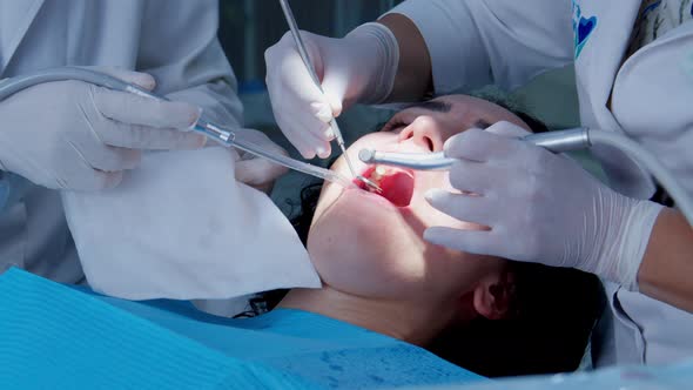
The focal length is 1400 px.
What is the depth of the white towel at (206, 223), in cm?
97.6
